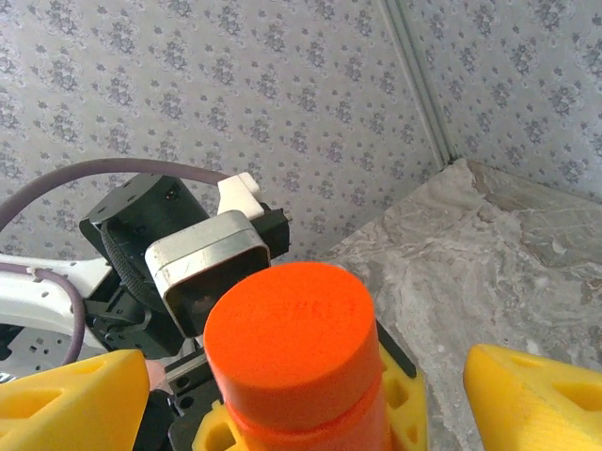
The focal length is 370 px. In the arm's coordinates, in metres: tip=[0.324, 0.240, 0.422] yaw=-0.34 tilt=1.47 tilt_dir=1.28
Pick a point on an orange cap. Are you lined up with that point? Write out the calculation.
Orange cap: pixel (292, 338)
Spot straight below the gripper: (306, 364)
Gap right in the image ≈ 0.001 m
Gap up in the image ≈ 0.000 m
Image right, in the arm's axes = (cos(yaw), sin(yaw)) = (cos(-0.34), sin(-0.34)) = (0.943, -0.333)
Image up, in the arm's axes = (-sin(yaw), cos(yaw)) = (0.333, 0.943)
Move = gap right × image right + gap up × image up = 0.001 × (0.943, -0.333) + 0.000 × (0.333, 0.943) = (0.001, 0.000) m
Target = tip + move = (0.324, 0.240) + (0.001, 0.000) = (0.325, 0.240) m
Length of the move = √(0.001² + 0.000²) = 0.001 m
Lined up (within 0.02 m)? 0.001 < 0.02, so yes
